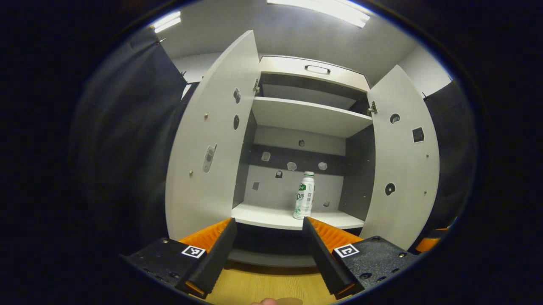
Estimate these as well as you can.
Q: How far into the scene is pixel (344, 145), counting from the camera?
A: 68.6 cm.
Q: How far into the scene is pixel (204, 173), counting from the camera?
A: 21.1 cm.
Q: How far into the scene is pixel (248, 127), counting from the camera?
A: 52.4 cm.
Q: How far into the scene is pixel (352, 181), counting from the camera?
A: 54.9 cm.
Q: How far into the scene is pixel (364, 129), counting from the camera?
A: 50.6 cm.
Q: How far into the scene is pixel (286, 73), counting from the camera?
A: 44.7 cm.
